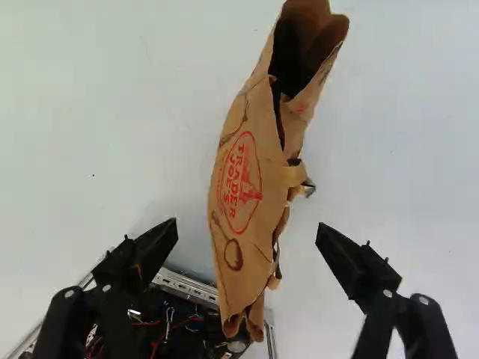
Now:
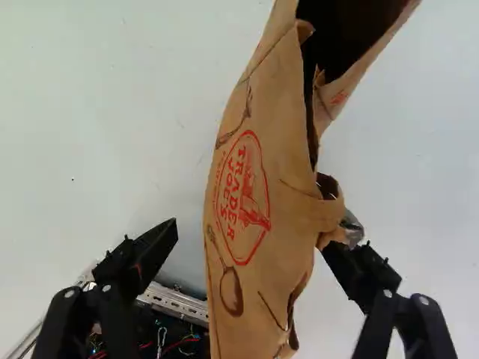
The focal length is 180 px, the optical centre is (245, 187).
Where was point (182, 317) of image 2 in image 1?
[188, 298]
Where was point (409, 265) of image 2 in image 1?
[389, 250]
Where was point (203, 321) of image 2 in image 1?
[206, 302]
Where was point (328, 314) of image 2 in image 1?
[319, 297]
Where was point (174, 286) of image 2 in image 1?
[180, 271]
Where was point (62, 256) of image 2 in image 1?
[78, 246]
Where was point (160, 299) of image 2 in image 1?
[169, 281]
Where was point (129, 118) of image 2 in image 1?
[145, 123]
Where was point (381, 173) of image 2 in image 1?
[358, 167]
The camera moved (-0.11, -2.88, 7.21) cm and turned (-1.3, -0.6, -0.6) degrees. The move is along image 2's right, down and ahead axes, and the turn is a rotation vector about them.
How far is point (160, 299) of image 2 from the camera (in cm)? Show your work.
Same point in image 1: (169, 281)
Lens distortion: small
Corrected for the turn = (169, 281) rotated by (1.3, 0.6, 0.6) degrees = (171, 275)
Disparity in y = 275 − 299 = -24 px
Pixels from centre = 275 − 187 = 88 px
Depth = (focal length × move down − pixels from centre × move ahead) / disparity = (180 × (-2.88) − 88 × 7.21) / (-24) = (-518.4 − 634.48) / (-24) = -1152.88 / (-24) = 48.0 cm
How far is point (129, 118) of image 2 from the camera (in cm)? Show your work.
Same point in image 1: (145, 123)
Lens distortion: small
Corrected for the turn = (145, 123) rotated by (1.3, 0.6, 0.6) degrees = (147, 118)
Disparity in x = 147 − 129 = 18 px
Pixels from centre = 147 − 245 = -98 px
Depth = (focal length × move right − pixels from centre × move ahead) / disparity = (180 × (-0.11) − (-98) × 7.21) / 18 = (-19.8 − (-706.58)) / 18 = 686.78 / 18 = 38.2 cm
